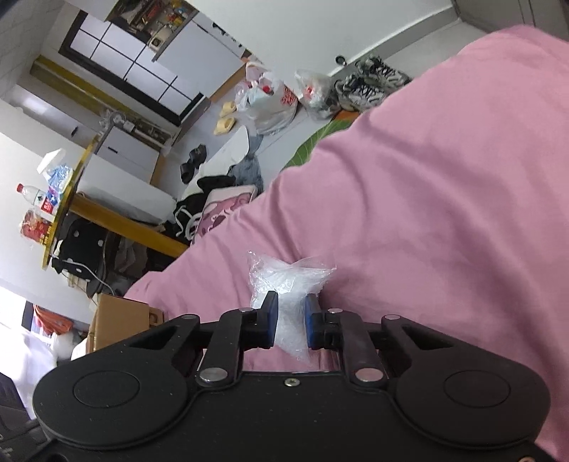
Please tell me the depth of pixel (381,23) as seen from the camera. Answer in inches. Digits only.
31.4
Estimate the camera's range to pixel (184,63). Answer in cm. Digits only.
176.9
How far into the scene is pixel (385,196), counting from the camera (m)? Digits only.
0.170
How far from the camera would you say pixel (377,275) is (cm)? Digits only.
16.0
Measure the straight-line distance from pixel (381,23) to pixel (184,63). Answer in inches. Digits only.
67.2
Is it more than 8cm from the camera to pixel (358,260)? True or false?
True.
